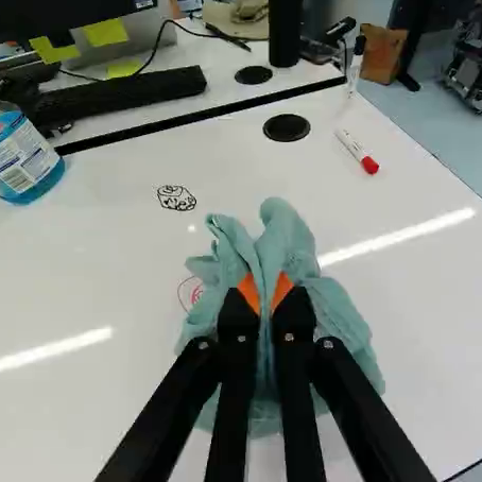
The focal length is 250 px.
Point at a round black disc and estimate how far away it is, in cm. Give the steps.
Pixel: (287, 128)
Edge pixels: (262, 128), (310, 128)
Apparent size = 310 - 262 = 48 px
True size ≈ 9.0 cm
Depth = focal length × true size / apparent size = 250 × 9.0 / 48 = 46.9 cm
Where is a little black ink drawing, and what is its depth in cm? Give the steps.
Pixel: (176, 196)
Edge pixels: (155, 198), (195, 198)
Apparent size = 195 - 155 = 40 px
True size ≈ 6.5 cm
Depth = focal length × true size / apparent size = 250 × 6.5 / 40 = 40.6 cm
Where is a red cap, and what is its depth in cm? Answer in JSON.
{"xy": [371, 167], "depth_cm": 39.1}
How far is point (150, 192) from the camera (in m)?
0.406
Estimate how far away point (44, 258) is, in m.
0.346
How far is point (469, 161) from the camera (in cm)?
148.7
